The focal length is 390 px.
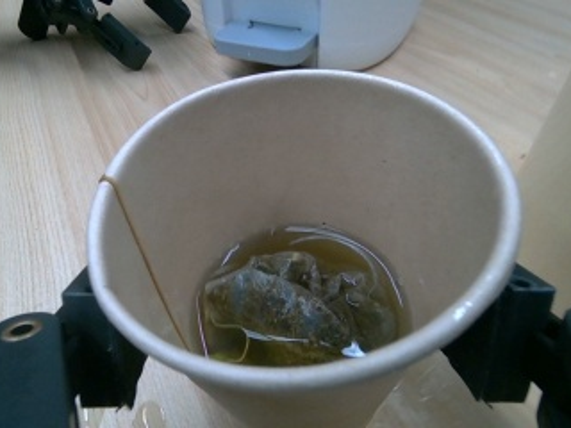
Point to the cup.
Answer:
(306, 241)

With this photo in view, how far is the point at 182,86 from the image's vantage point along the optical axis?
281 mm

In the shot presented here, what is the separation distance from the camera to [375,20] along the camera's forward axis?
267 millimetres

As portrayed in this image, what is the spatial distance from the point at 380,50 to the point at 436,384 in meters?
0.234

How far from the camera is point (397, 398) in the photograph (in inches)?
5.36

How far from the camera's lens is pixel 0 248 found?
0.177 m

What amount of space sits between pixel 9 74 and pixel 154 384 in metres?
0.295

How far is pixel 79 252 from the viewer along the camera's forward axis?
0.578ft

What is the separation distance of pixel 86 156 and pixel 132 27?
0.193 m

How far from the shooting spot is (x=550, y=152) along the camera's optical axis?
0.150 m

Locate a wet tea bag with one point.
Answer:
[288, 298]

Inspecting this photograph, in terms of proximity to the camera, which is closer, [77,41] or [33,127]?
[33,127]

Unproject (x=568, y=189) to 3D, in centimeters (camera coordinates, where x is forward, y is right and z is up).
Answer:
(13.9, 9.6, 0.8)

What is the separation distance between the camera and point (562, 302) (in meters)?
0.145

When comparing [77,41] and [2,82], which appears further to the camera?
[77,41]

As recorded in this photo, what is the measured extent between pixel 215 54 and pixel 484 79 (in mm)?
204

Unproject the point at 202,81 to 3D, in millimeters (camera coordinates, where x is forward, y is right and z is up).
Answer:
(286, -62, 100)

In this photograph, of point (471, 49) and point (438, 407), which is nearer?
point (438, 407)

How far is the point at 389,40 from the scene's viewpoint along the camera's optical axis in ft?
0.949
